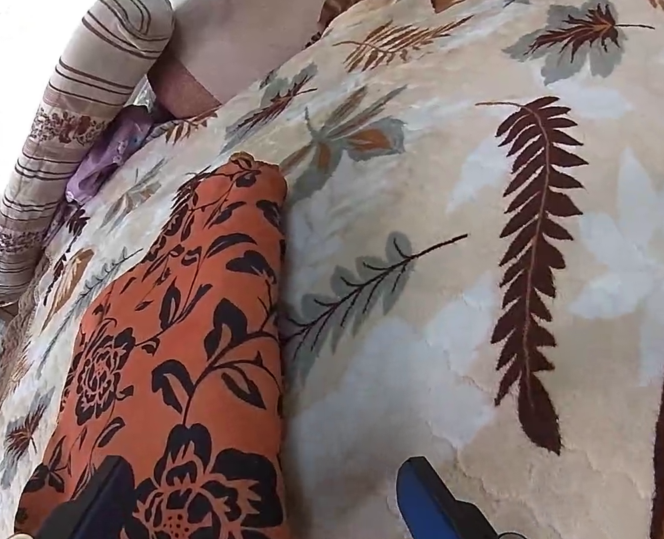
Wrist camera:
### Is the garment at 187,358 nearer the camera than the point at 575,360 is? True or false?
False.

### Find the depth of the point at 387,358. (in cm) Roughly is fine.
~19 cm.

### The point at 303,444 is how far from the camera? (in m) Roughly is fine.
~0.18 m.

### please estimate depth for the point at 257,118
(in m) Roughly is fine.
~0.50 m.

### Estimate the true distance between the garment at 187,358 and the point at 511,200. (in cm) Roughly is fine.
~19 cm.

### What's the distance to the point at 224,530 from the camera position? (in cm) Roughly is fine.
~12 cm.

